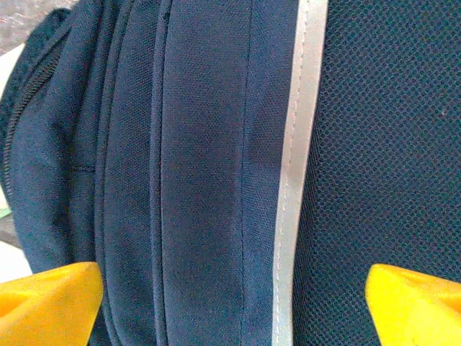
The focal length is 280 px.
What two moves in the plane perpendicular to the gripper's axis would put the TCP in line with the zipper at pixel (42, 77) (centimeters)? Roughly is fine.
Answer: 9 left, then 5 up
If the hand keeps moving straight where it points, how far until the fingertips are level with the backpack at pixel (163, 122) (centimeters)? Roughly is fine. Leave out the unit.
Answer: 4
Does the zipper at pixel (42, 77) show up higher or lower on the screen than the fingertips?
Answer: higher
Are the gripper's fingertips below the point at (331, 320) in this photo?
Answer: no
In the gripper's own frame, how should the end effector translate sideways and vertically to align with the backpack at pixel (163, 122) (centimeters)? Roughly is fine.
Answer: 3 left, then 4 up
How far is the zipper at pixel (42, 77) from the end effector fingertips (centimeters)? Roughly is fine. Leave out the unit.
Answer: 13
